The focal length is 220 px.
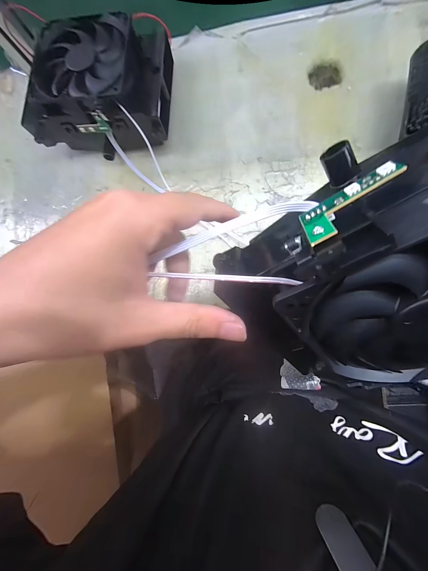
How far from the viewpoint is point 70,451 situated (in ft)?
1.20

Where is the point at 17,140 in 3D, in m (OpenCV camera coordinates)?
(-0.331, -0.246, 0.378)

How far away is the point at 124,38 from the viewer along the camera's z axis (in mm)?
268

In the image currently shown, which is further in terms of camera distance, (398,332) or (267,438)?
(267,438)

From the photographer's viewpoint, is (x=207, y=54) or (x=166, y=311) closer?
(x=166, y=311)

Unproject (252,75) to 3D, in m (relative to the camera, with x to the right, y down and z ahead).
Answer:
(0.057, -0.309, 0.330)

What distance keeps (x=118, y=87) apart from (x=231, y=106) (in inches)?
6.30

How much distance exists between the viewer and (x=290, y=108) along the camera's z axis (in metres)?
0.32

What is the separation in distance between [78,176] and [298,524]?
1.593 ft

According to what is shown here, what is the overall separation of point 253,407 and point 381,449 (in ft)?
0.36

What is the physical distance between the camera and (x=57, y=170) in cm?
37.4

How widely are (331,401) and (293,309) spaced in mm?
200

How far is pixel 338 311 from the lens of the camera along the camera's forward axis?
0.12m

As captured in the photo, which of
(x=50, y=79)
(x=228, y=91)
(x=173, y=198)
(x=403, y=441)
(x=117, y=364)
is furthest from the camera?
(x=117, y=364)

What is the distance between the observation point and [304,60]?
0.32 metres

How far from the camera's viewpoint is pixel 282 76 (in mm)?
324

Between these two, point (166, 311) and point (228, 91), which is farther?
point (228, 91)

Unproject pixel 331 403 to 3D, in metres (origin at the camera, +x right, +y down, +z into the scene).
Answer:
(0.129, 0.129, 0.246)

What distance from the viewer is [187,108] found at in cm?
33.4

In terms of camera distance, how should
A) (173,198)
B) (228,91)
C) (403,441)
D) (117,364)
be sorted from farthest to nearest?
(117,364) → (228,91) → (403,441) → (173,198)

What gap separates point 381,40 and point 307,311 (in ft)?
1.46

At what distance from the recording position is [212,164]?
1.092 ft

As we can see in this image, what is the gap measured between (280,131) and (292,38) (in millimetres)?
134
